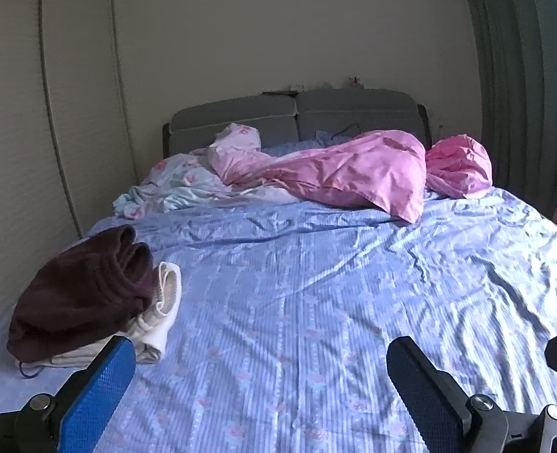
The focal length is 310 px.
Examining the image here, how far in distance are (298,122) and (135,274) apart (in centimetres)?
171.7

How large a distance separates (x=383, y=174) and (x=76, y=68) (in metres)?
1.970

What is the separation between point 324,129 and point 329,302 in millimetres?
1622

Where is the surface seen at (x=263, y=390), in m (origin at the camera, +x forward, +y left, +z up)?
(0.366, 0.018, -0.220)

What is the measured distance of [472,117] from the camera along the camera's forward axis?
2.028m

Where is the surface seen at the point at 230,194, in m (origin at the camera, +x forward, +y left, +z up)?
(1.033, 0.163, 0.110)

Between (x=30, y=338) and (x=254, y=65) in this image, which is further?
(x=254, y=65)

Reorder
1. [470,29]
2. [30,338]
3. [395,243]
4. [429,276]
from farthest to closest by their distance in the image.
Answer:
[470,29] → [395,243] → [429,276] → [30,338]

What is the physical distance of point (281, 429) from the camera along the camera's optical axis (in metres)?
0.312

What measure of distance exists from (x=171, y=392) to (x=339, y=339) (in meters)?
0.263

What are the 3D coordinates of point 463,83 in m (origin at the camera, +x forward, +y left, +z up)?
(1.930, -1.493, 1.174)

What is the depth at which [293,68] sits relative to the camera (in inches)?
80.15

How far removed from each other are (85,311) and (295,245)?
1.543 feet

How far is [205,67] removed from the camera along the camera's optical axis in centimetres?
204.4

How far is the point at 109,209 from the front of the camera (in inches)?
76.97

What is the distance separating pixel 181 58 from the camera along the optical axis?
2.019 meters

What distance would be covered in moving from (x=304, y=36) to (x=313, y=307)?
211.5cm

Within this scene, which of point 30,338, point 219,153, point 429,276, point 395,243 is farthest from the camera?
point 219,153

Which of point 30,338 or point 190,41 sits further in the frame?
point 190,41

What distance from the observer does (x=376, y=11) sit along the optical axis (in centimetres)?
180.7

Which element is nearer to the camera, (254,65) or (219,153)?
(219,153)

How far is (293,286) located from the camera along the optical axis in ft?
1.878

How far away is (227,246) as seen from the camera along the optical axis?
0.752m
